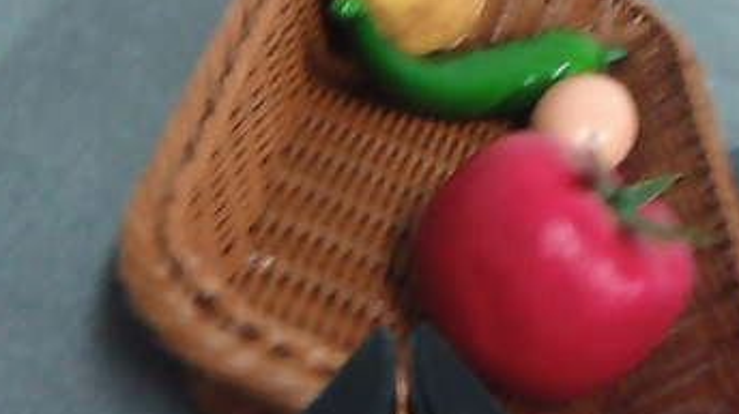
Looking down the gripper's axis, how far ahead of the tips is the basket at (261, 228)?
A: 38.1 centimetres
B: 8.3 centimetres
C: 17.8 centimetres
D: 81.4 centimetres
C
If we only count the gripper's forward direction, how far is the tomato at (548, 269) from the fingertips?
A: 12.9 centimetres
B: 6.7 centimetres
A
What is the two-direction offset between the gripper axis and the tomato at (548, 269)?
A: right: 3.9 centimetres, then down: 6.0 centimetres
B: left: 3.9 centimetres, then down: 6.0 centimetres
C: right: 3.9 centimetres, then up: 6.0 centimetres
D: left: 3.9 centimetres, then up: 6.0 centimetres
A
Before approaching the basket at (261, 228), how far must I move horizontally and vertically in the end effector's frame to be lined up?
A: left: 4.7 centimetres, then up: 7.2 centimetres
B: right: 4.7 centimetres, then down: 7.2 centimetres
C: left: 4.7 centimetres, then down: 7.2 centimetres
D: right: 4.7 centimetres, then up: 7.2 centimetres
C
